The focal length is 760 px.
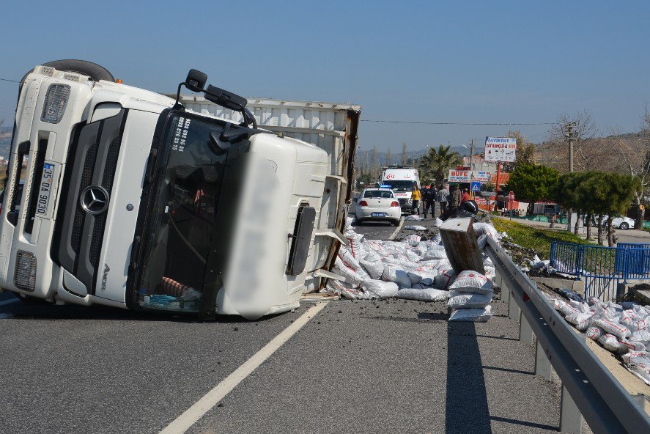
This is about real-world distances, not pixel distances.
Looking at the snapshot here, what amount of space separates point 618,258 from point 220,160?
1320 cm

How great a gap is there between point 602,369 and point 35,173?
5908mm

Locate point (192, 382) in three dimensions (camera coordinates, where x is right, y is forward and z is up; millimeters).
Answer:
(-1004, 5744, -1251)

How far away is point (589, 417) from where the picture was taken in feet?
12.2

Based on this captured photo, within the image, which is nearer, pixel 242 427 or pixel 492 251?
pixel 242 427

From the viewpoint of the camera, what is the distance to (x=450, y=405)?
5.34 m

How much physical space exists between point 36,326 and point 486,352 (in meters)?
4.49

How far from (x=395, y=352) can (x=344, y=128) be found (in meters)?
4.66

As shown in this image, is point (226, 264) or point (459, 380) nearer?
point (459, 380)

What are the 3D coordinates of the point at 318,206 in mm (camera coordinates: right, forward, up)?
(-79, 9135, 127)

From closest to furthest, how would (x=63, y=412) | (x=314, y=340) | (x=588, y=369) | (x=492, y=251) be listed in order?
(x=588, y=369) → (x=63, y=412) → (x=314, y=340) → (x=492, y=251)

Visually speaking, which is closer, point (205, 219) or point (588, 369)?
point (588, 369)

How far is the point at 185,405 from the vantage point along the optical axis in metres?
5.12

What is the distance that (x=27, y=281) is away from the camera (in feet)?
24.7

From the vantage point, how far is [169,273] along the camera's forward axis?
24.9 ft

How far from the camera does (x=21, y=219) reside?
7579 mm

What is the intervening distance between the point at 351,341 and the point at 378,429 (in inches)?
111

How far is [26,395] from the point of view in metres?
5.24

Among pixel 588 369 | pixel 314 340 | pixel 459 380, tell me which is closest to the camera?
pixel 588 369

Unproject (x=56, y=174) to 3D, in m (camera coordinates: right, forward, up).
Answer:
(-2.66, 7.53, 0.42)

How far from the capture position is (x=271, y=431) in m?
4.66

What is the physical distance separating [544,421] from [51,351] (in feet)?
13.6

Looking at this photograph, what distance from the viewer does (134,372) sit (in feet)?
19.6
